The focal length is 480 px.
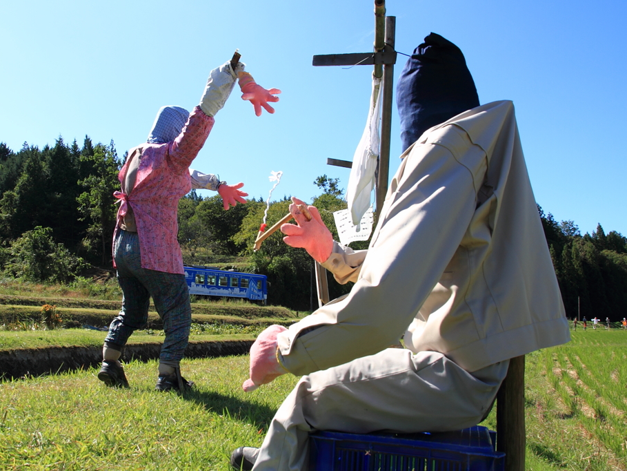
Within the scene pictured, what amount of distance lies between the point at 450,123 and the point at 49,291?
745 inches

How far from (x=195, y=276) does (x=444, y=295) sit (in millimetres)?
27653

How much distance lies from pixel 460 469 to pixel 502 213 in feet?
2.40

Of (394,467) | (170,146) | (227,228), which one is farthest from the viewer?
(227,228)

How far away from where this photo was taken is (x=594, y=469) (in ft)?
9.72

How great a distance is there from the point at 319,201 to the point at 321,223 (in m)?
48.0

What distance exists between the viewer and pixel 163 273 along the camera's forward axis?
352 cm

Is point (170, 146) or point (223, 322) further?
point (223, 322)

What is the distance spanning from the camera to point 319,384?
1.42 meters

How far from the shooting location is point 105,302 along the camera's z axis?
15.7m

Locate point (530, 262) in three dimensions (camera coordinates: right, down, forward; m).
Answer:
(0.64, 0.08, 1.41)

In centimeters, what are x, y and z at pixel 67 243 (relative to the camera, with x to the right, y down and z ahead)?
(-2781, 90, 5477)

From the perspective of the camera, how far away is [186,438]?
2.50 meters

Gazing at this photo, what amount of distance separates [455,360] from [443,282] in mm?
229

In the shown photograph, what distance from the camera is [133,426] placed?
2.53 m

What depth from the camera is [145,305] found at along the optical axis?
3.80 metres

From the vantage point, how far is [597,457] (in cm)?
316

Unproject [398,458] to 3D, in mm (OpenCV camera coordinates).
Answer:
(228, 597, 1288)

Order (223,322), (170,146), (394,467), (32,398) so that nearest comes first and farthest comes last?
(394,467) → (32,398) → (170,146) → (223,322)

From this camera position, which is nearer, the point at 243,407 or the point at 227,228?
the point at 243,407

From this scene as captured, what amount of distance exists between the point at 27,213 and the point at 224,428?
199ft

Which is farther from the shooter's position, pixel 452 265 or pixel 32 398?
pixel 32 398

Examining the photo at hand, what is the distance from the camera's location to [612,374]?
7949mm
